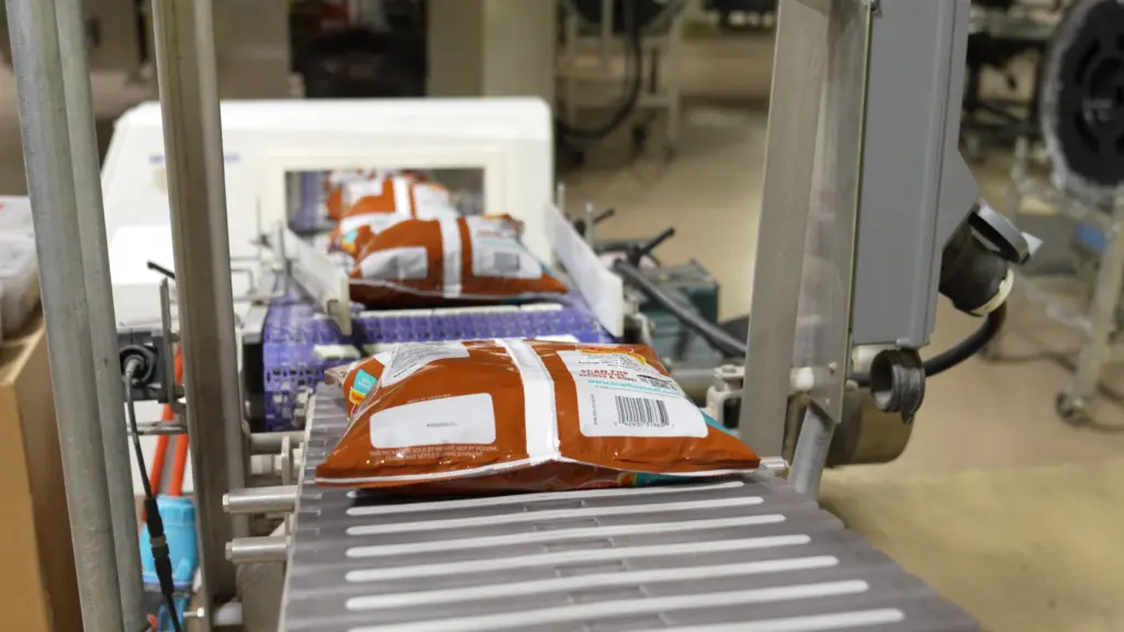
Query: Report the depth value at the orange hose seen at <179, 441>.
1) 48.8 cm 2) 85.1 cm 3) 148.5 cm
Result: 3)
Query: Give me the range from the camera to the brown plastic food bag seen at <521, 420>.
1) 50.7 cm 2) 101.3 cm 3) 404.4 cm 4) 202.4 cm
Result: 2)
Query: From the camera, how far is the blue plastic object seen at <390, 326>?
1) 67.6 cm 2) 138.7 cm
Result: 2)
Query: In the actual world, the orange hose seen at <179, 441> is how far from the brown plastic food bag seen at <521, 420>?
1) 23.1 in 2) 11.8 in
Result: 1)
